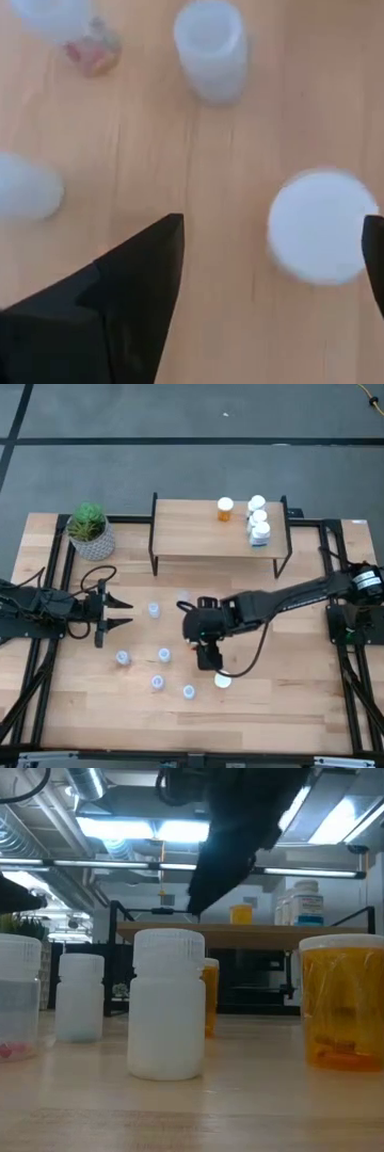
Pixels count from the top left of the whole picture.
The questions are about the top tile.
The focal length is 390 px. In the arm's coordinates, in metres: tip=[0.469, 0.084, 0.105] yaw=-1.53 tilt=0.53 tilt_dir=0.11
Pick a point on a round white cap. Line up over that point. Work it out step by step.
Round white cap: pixel (324, 227)
Where the gripper would land: (270, 241)
Offset right in the picture ≈ 0.021 m
Offset up in the picture ≈ 0.005 m
Picture right, in the arm's axes = (cos(yaw), sin(yaw)) = (cos(-1.53), sin(-1.53)) = (0.041, -0.999)
Picture up, in the arm's axes = (-sin(yaw), cos(yaw)) = (0.999, 0.041)
Move = offset right × picture right + offset up × picture up = 0.021 × (0.041, -0.999) + 0.005 × (0.999, 0.041) = (0.006, -0.021) m
Target = tip + move = (0.469, 0.084) + (0.006, -0.021) = (0.475, 0.063) m
Length of the move = √(0.006² + (-0.021)²) = 0.022 m
Lined up before the move (within 0.02 m)? 0.022 ≥ 0.02, so no
